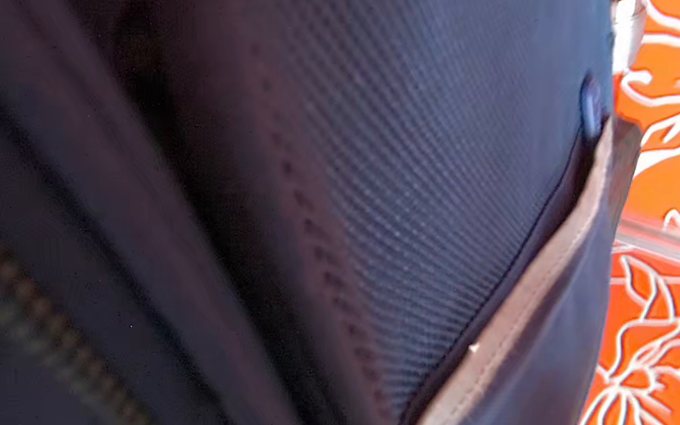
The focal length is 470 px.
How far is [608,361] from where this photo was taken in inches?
24.02

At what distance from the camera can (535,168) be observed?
0.133 metres

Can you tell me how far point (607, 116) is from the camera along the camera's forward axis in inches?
7.51

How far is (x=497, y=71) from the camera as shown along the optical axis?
105 mm

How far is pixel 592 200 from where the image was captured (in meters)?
0.170

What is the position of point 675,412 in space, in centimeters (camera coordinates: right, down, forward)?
(42.3, 23.7, 54.8)

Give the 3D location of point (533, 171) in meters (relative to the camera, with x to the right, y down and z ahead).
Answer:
(0.055, -0.010, 0.132)

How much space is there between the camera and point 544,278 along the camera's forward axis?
14.2 centimetres

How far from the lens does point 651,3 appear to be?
0.458 m

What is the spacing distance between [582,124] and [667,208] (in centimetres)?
58.9

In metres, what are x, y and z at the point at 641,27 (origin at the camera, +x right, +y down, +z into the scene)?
(0.286, -0.161, 0.448)

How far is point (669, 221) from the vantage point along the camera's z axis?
2.114 feet

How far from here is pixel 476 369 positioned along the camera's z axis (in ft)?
0.366
